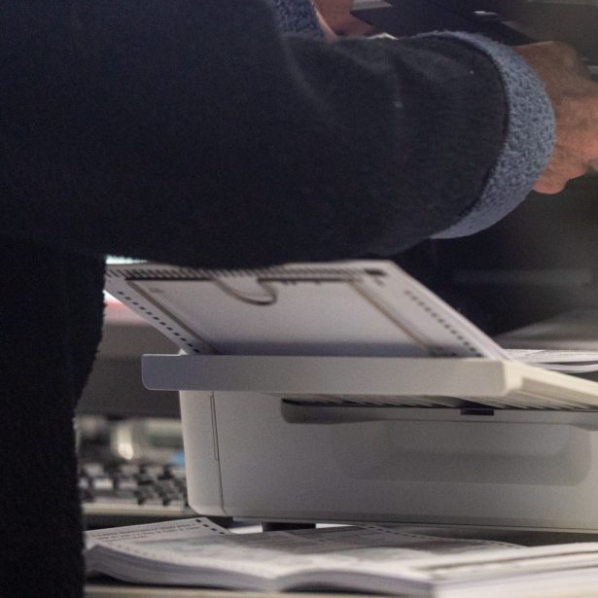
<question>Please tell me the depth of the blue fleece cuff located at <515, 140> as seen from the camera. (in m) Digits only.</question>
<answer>1.25</answer>
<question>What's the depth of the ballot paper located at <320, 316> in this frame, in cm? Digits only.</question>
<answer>122</answer>
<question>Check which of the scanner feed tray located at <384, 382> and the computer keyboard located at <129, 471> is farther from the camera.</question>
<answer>computer keyboard</answer>
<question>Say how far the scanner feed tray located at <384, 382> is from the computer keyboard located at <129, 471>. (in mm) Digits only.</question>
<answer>467</answer>
